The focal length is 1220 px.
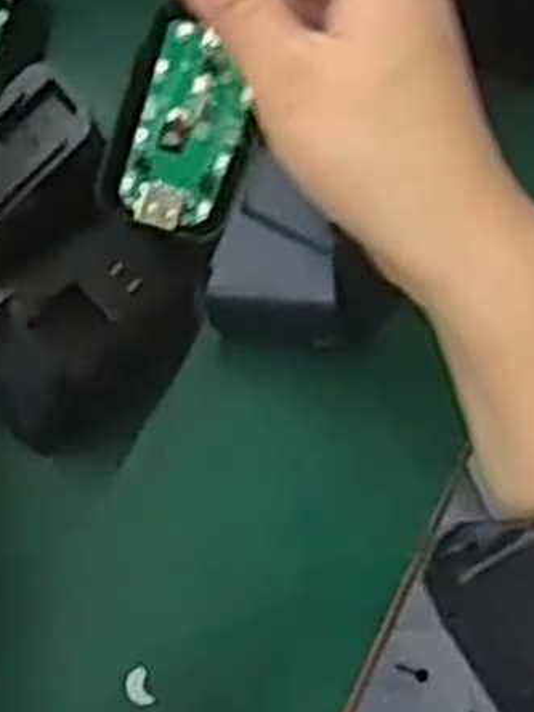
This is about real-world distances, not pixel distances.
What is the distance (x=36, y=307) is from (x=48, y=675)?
109 millimetres

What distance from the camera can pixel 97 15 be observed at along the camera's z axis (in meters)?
0.419

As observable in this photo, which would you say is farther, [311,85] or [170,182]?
[170,182]

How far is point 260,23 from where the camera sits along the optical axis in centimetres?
32.8

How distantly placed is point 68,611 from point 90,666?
18 mm

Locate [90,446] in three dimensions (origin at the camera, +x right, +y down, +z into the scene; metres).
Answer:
(-0.054, 0.028, 0.370)

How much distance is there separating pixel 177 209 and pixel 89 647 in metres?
0.136

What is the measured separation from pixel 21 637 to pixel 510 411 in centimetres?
15.5

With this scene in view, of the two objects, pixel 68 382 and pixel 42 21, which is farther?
pixel 42 21

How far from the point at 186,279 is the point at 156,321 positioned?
0.017m

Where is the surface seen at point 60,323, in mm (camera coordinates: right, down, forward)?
(-58, -9, 341)

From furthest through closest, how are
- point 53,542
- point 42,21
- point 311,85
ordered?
point 42,21
point 53,542
point 311,85

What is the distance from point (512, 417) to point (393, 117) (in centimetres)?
8.5

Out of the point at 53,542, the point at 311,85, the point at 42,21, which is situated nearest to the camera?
the point at 311,85

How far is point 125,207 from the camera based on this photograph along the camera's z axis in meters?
0.380

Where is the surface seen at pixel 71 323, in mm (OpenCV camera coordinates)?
(-55, -9, 344)

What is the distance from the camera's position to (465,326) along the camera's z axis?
33.3cm

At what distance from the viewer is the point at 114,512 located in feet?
1.199

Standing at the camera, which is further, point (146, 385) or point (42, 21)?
point (42, 21)

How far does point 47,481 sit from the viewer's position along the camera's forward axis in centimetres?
36.9

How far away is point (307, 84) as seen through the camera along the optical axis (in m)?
0.325

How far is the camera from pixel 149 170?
384mm

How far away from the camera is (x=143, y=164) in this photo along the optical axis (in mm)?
383
